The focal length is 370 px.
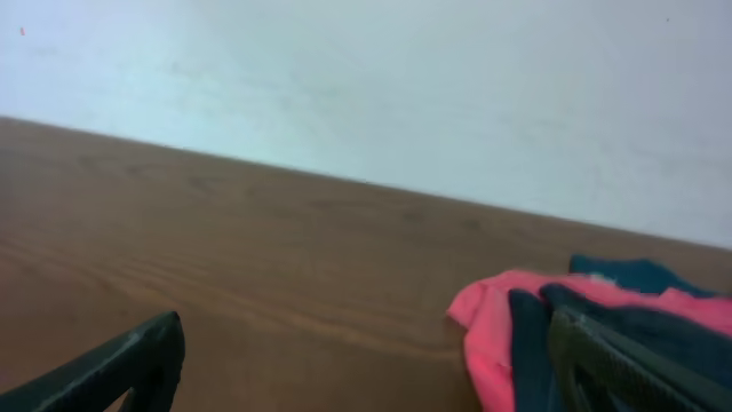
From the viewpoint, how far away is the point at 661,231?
59.6cm

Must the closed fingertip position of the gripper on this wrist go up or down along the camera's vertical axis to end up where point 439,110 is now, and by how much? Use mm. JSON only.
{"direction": "up", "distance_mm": 180}

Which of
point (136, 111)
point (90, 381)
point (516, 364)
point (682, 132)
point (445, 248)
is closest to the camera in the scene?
point (90, 381)

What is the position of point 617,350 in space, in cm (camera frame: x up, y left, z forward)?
(-2.8, -4.9, 7.1)

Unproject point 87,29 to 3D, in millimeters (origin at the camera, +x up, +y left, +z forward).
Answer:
(290, 456, 609)

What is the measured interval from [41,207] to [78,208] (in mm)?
41

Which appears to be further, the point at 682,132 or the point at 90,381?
the point at 682,132

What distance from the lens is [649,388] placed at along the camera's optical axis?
0.063m

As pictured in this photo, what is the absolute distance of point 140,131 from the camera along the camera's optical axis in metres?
0.671

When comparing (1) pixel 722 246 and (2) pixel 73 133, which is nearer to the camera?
(1) pixel 722 246

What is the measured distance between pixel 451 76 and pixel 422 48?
2.29 inches

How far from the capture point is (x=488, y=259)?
479 mm

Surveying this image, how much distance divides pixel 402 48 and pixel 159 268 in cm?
43.2

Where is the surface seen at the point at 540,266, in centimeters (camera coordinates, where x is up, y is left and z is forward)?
(-8.0, -23.1, 48.0)

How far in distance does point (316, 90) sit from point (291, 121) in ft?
0.224

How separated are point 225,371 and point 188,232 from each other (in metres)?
0.213

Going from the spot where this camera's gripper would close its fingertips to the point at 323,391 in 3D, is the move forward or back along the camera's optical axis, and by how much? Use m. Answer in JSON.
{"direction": "forward", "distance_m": 0.192}

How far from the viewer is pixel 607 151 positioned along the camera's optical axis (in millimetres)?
559

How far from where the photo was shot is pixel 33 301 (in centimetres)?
32.9

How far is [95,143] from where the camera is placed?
0.649m

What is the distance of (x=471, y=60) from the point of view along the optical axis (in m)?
0.537

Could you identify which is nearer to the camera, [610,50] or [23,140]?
[610,50]

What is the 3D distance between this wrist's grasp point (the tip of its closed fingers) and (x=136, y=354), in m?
0.050

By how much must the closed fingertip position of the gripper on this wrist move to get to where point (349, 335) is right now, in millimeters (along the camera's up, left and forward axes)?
(-85, 12, 244)

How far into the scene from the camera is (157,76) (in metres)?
0.622

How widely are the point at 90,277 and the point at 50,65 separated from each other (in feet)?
1.668

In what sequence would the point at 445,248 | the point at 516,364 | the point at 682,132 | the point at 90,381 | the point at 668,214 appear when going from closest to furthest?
1. the point at 90,381
2. the point at 516,364
3. the point at 445,248
4. the point at 682,132
5. the point at 668,214
